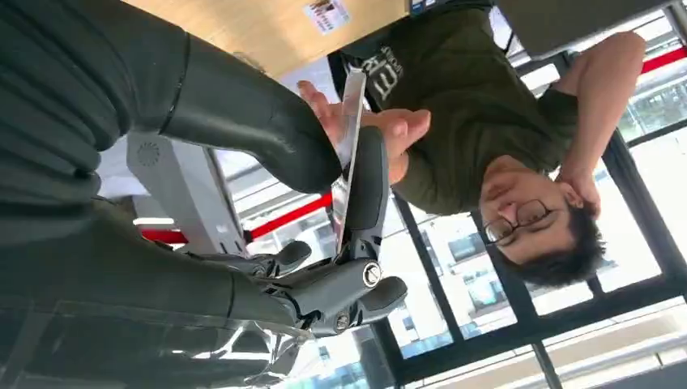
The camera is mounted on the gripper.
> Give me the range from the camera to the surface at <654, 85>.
3.05 metres
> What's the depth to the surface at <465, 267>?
3.32 metres
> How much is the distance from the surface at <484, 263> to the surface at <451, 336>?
0.75 metres
